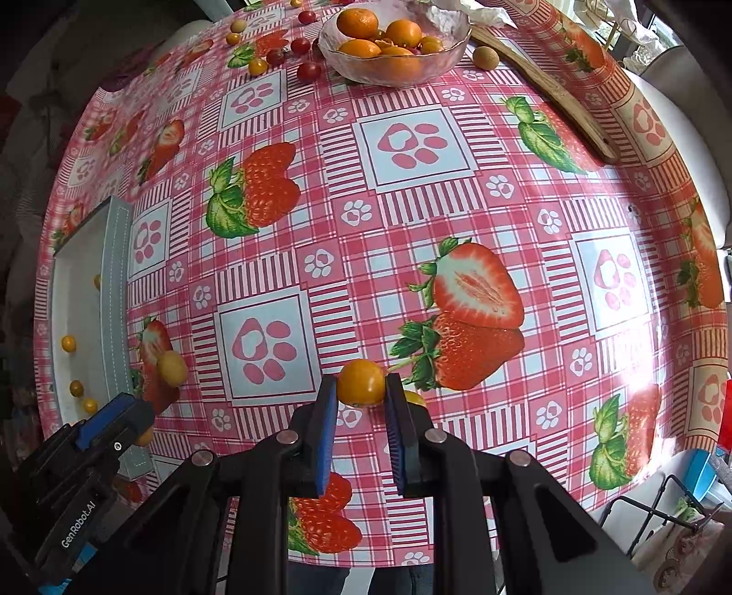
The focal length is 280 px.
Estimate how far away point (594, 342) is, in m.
0.14
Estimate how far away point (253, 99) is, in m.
0.20
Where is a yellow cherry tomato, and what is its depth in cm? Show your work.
Location: (362, 385)
Edge pixels: (336, 383), (384, 383)
Size in pixels = 384 - 336 = 48 px
Physical size: about 1.9 cm
Depth = focal length * physical size / size in pixels = 280 * 1.9 / 48 = 11.1 cm
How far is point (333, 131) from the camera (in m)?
0.18
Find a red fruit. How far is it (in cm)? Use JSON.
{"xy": [329, 533], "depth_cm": 15.5}
